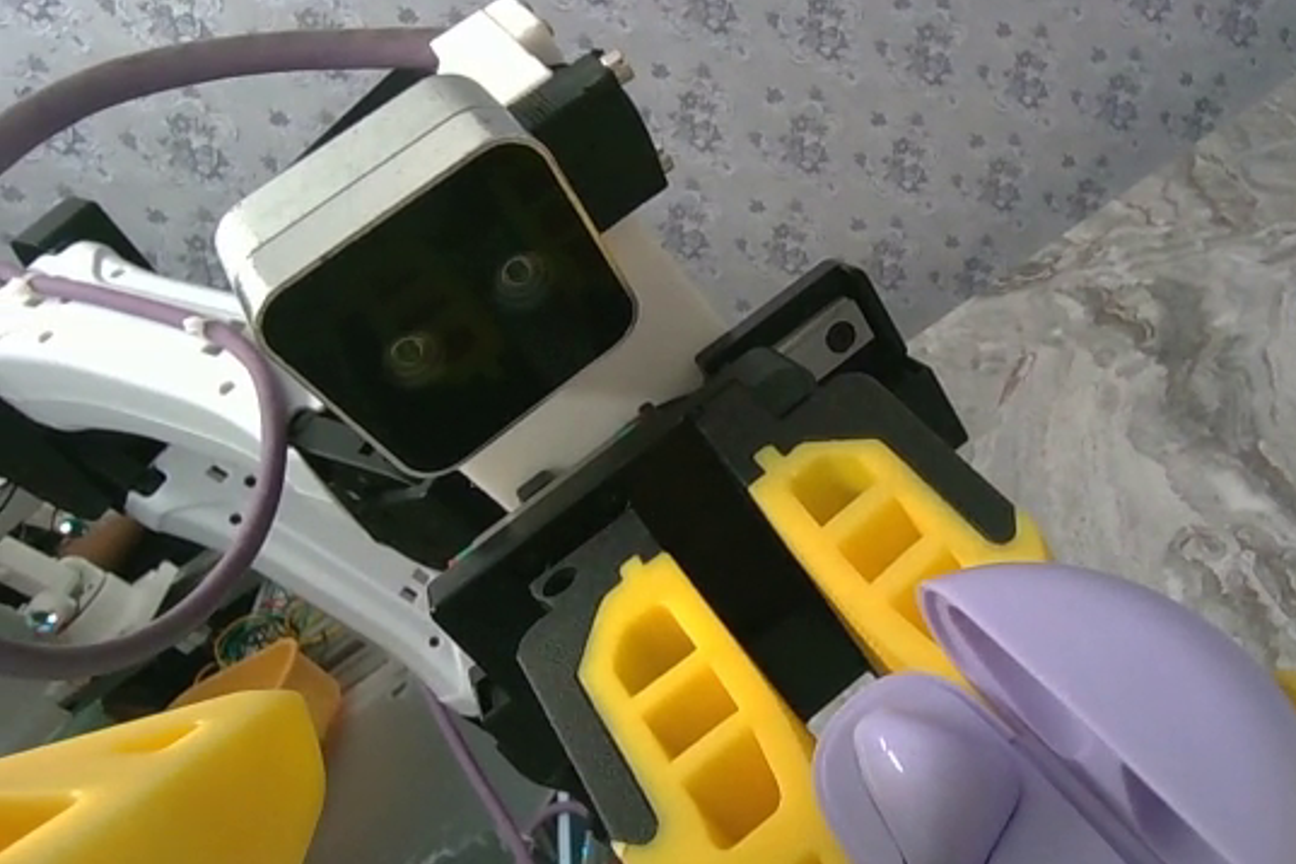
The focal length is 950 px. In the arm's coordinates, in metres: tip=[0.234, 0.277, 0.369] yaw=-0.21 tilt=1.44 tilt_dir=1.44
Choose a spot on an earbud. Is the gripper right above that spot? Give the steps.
Earbud: at (925, 812)
Going straight down, the gripper lands at: (816, 760)
Offset right in the image ~ 0.010 m
Offset up in the image ~ -0.008 m
Image right, in the arm's axes = (cos(yaw), sin(yaw)) = (cos(-0.21), sin(-0.21)) = (0.978, -0.208)
Image up, in the arm's axes = (-sin(yaw), cos(yaw)) = (0.208, 0.978)
Move = offset right * image right + offset up * image up = 0.010 * (0.978, -0.208) + (-0.008) * (0.208, 0.978) = (0.008, -0.010) m
Goal = tip + move = (0.234, 0.277) + (0.008, -0.010) = (0.242, 0.267) m
Distance to move = sqrt(0.008**2 + (-0.010)**2) = 0.013 m
Lined up (within 0.02 m)? 0.013 < 0.02, so yes
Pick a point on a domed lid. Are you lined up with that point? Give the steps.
Domed lid: at (1157, 742)
Going straight down, the gripper lands at: (816, 760)
Offset right in the image ~ 0.033 m
Offset up in the image ~ -0.011 m
Image right, in the arm's axes = (cos(yaw), sin(yaw)) = (cos(-0.21), sin(-0.21)) = (0.978, -0.208)
Image up, in the arm's axes = (-sin(yaw), cos(yaw)) = (0.208, 0.978)
Move = offset right * image right + offset up * image up = 0.033 * (0.978, -0.208) + (-0.011) * (0.208, 0.978) = (0.030, -0.018) m
Goal = tip + move = (0.234, 0.277) + (0.030, -0.018) = (0.264, 0.259) m
Distance to move = sqrt(0.030**2 + (-0.018)**2) = 0.035 m
Lined up (within 0.02 m)? 0.035 >= 0.02, so no
